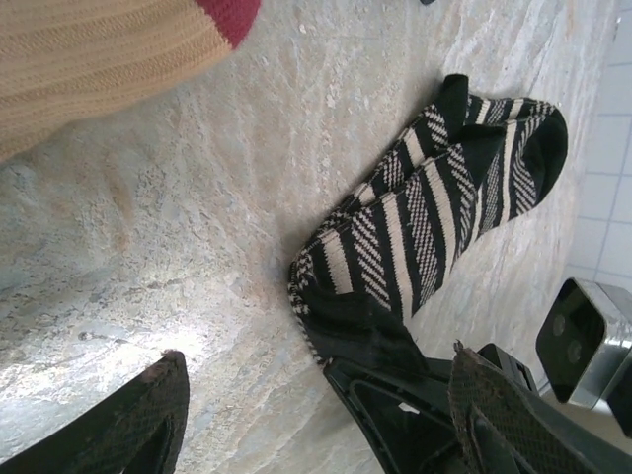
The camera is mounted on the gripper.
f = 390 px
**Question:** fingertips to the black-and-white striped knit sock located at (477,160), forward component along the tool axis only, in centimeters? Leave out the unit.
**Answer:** 14.8

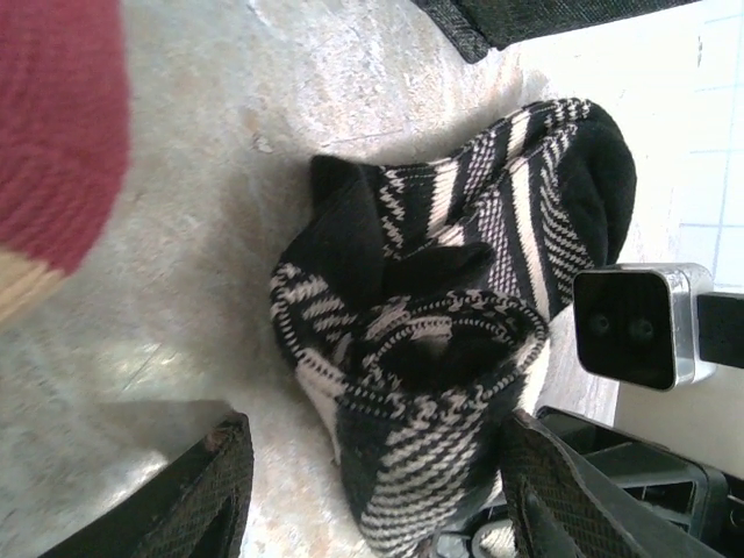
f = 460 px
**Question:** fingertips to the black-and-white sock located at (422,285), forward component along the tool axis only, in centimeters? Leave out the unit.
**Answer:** 2.8

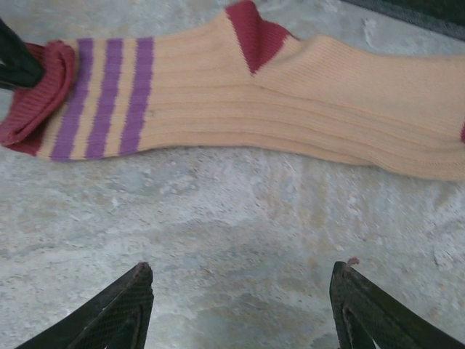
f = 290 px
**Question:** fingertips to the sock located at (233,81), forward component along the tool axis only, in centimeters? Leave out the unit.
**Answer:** 10.9

